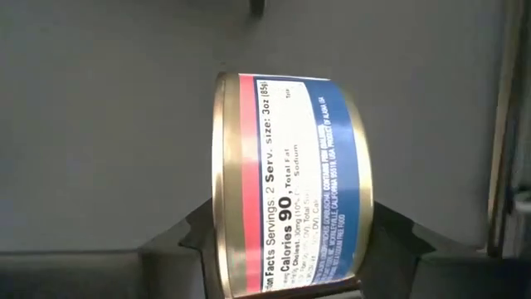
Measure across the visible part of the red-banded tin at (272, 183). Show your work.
Real size ≈ 4.4 cm
Edge pixels: (213, 186), (370, 179)
Size in pixels = sqrt((370 - 213)^2 + (186 - 179)^2) = 157 px
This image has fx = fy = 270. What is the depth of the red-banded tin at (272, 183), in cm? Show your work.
Depth = focal length * real size / size in pixels = 270 * 4.4 / 157 = 7.6 cm
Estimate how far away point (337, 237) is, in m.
0.075
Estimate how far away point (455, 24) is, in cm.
22.8
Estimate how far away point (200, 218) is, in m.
0.075
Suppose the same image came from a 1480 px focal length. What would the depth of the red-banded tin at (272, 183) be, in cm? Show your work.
Depth = focal length * real size / size in pixels = 1480 * 4.4 / 157 = 41.5 cm
